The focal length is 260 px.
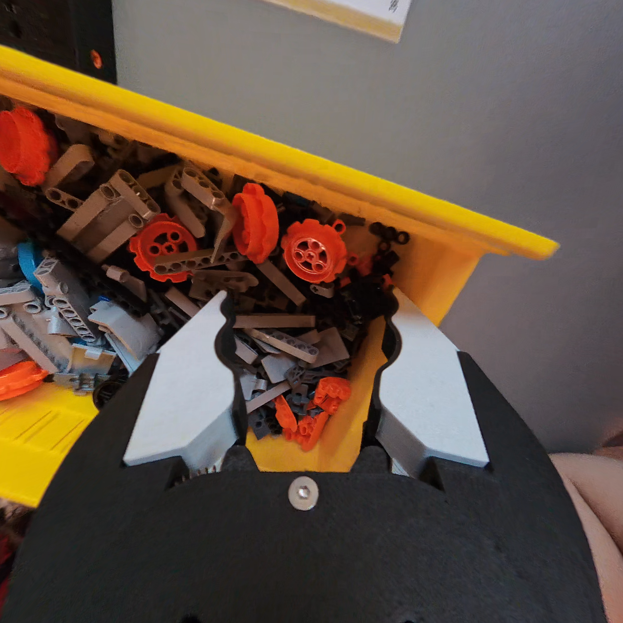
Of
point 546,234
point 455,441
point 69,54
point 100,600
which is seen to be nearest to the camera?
point 100,600

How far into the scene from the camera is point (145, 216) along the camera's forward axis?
0.132 m

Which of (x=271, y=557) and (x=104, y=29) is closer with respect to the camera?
(x=271, y=557)

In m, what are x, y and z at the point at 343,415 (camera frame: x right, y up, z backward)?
(0.023, -0.075, -0.190)

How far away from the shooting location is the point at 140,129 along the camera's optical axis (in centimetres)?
8.9

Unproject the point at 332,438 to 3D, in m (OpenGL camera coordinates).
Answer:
(0.016, -0.096, -0.197)

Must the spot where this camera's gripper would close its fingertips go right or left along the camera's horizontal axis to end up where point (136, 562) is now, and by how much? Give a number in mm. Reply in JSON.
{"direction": "left", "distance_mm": 28}

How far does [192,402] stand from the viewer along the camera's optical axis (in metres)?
0.072

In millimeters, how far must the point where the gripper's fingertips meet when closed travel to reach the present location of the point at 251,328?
51

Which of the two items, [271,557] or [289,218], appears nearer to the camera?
[271,557]

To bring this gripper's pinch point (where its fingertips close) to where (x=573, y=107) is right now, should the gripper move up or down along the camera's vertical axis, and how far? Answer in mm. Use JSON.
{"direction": "up", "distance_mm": 87}

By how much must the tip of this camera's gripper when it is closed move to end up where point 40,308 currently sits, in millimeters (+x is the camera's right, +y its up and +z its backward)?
(-165, -13, -7)

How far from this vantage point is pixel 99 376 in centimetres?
19.7

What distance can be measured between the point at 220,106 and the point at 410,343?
0.160 metres

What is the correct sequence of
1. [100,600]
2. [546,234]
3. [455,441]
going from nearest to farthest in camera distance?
[100,600] < [455,441] < [546,234]

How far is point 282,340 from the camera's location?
0.171 metres

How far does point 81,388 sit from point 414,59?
295mm

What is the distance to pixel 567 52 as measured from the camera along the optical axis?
122mm

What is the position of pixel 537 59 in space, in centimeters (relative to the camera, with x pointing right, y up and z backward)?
(10.7, 11.9, -12.4)

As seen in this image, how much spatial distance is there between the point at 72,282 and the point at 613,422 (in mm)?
403

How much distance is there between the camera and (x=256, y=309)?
0.573 feet

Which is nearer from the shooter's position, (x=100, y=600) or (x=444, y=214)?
(x=100, y=600)

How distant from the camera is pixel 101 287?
15.5 cm

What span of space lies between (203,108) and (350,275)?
12.6 cm

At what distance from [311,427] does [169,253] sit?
16.3 cm

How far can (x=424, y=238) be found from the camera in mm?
140

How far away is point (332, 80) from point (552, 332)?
212mm
